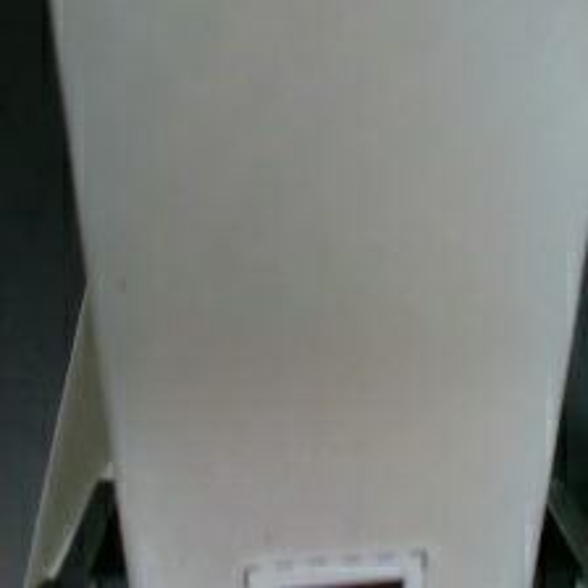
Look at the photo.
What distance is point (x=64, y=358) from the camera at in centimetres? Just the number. 21.0
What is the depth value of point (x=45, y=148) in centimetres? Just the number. 18.9
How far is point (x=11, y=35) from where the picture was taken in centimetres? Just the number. 17.5
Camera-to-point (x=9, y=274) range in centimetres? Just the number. 19.6
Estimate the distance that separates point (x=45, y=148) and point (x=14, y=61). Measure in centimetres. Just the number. 2.3
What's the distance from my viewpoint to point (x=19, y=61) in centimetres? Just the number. 17.8
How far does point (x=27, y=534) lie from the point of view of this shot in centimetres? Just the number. 22.4
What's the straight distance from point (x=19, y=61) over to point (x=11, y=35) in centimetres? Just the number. 0.6
